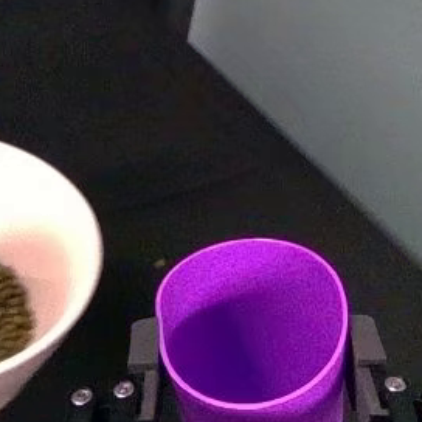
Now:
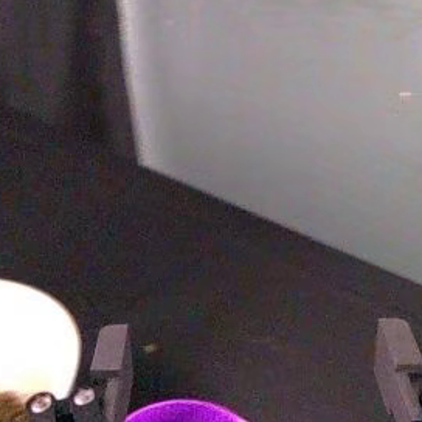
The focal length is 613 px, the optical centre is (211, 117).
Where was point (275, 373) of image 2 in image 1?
hidden
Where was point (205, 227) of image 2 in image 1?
[244, 146]
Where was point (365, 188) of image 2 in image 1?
[404, 145]
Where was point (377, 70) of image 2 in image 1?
out of view
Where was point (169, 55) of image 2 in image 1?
out of view
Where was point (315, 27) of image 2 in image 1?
out of view
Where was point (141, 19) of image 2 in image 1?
out of view
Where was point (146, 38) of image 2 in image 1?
out of view
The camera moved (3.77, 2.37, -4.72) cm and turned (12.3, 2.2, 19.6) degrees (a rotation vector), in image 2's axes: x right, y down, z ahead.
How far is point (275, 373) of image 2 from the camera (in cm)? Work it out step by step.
Same point in image 1: hidden, so can't triangulate
Estimated depth: about 38.1 cm
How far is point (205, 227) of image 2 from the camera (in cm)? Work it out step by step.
Same point in image 1: (244, 146)
Lens distortion: small
Corrected for the turn = (244, 146) rotated by (-12.3, -2.2, -19.6) degrees = (252, 269)
Disparity in x = 252 - 205 = 47 px
Pixels from centre = 252 - 211 = 41 px
Depth = (focal length * move right - pixels from centre * move ahead) / disparity = (613 * 3.77 - 41 * (-4.72)) / 47 = (2311.01 - (-193.52)) / 47 = 2504.53 / 47 = 53.3 cm
